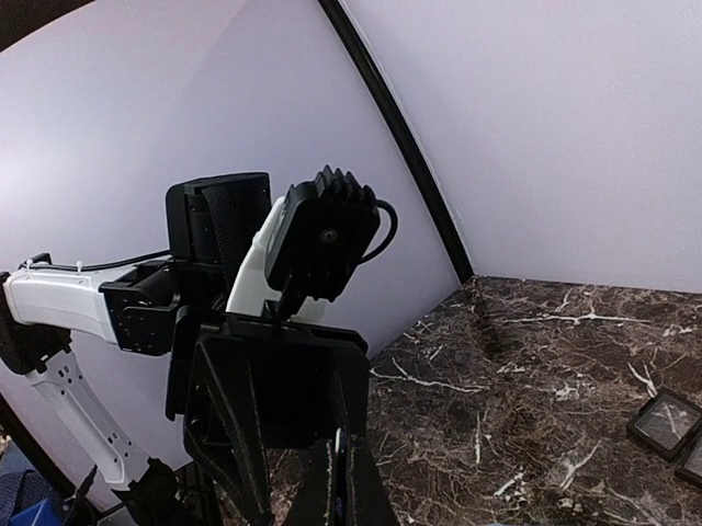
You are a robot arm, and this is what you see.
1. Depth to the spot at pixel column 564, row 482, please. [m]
Its depth is about 0.289 m.
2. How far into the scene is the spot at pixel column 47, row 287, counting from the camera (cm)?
That's 27.2 cm.
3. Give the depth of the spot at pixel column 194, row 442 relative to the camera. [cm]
15.8 cm from the camera.
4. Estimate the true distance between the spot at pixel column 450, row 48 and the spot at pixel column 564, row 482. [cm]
About 68.1 cm, straight-line.
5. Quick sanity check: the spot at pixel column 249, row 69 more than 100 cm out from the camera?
no
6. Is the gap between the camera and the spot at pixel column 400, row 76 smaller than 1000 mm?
yes
